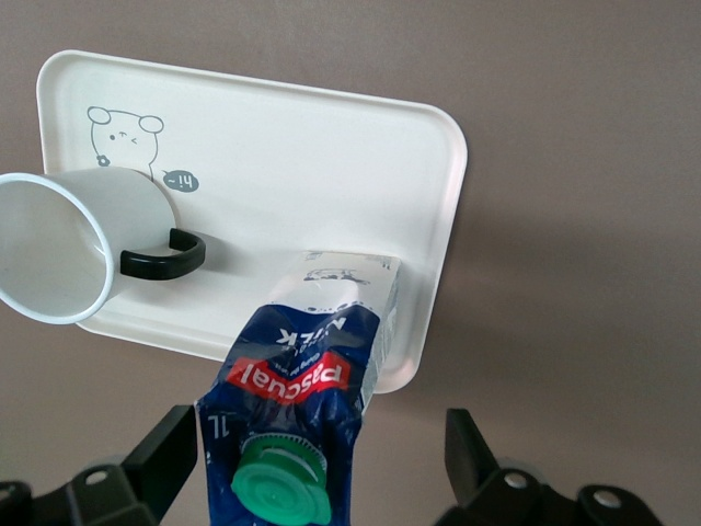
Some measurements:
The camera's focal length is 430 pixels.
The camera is 30.0 centimeters above the table.
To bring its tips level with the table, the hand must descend 16.6 centimeters.
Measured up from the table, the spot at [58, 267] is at 4.7 centimeters.
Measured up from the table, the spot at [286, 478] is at 19.7 centimeters.
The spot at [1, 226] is 7.3 centimeters above the table.
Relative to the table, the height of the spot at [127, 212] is 5.7 centimeters.
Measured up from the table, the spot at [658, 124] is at 0.0 centimeters.
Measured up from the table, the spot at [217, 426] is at 18.6 centimeters.
